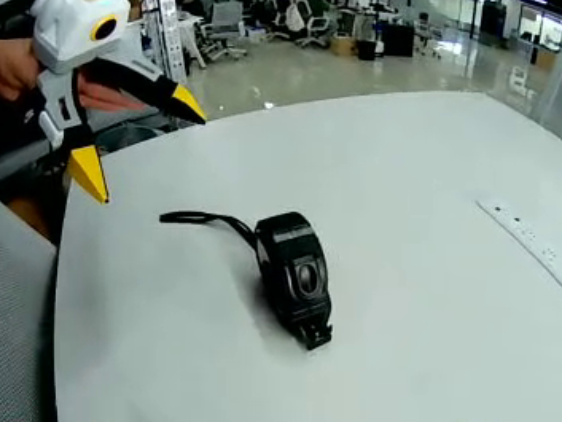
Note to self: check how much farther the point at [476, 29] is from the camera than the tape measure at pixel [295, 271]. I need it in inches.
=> 186.9 in
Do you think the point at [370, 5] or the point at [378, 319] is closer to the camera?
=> the point at [378, 319]
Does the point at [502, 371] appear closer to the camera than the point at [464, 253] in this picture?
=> yes
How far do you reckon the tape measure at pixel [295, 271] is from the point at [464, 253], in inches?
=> 9.0 in
